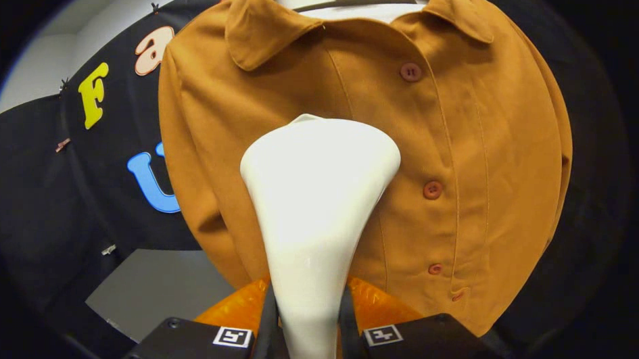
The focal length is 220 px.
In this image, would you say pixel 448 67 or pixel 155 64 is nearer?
pixel 448 67

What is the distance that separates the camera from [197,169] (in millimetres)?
184

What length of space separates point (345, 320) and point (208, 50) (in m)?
0.244

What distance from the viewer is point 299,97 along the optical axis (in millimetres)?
149

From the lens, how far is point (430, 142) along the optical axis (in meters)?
0.148

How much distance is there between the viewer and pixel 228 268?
0.660 ft

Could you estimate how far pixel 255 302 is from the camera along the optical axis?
99 millimetres

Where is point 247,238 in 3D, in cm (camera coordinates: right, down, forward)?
(-6.5, 6.2, 18.7)

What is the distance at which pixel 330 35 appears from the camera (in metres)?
0.120

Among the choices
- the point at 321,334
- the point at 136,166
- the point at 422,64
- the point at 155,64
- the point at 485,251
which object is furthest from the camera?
the point at 136,166

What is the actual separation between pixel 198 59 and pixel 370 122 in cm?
16.3

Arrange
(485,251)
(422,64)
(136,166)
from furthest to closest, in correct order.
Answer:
(136,166), (485,251), (422,64)

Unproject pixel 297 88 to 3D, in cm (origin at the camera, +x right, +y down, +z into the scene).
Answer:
(-1.5, -7.5, 14.6)

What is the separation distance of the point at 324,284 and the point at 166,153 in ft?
0.628

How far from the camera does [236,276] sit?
0.206 m

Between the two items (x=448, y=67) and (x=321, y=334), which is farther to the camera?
(x=448, y=67)

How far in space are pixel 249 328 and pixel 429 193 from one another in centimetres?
16.0

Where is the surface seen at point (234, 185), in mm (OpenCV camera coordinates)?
(-71, 6, 177)

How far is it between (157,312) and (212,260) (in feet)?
0.872

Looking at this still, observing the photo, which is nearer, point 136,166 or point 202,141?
point 202,141

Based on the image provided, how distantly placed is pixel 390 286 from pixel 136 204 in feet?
3.537

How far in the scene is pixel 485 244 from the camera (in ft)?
0.544

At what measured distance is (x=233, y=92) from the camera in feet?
0.500
